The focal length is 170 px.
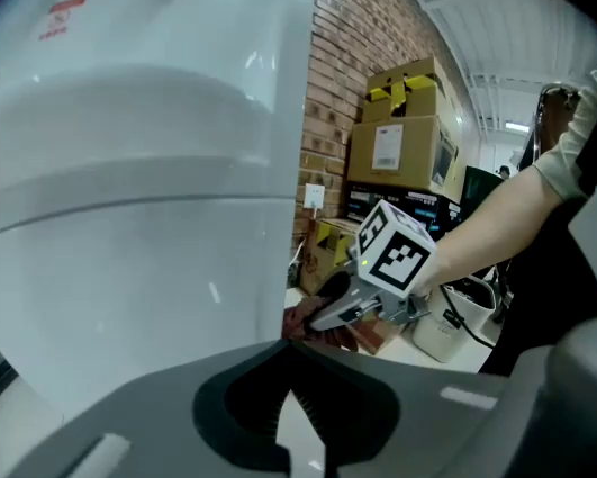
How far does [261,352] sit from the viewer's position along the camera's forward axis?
0.256ft

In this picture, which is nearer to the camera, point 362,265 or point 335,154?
point 362,265

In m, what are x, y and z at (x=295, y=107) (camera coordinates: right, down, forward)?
(-0.001, -0.090, 0.101)

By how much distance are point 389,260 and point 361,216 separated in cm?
53.6

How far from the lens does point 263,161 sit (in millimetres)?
101

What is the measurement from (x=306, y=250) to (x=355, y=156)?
0.41 metres

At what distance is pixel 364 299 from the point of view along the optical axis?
0.19m

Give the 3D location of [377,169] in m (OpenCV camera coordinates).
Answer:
(0.272, -0.244, 0.548)

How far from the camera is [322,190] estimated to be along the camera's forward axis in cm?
63.8

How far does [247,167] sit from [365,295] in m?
0.19

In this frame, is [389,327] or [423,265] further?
[389,327]

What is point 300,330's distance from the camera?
0.781 ft

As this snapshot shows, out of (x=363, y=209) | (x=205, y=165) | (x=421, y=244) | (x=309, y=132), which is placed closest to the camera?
(x=205, y=165)

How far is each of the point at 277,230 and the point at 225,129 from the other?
0.07m

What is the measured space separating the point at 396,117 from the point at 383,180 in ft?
0.71

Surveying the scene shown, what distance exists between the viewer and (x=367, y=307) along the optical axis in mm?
203

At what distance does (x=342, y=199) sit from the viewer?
2.325 ft

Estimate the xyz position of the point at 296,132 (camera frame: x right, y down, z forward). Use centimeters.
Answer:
(-0.1, -7.3, 10.8)

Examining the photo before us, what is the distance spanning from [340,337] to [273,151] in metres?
0.26

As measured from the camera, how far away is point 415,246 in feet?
0.50

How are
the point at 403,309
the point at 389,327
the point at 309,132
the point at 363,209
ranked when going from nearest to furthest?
1. the point at 403,309
2. the point at 389,327
3. the point at 309,132
4. the point at 363,209

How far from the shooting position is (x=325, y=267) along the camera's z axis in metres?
0.56

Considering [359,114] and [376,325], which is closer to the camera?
[376,325]
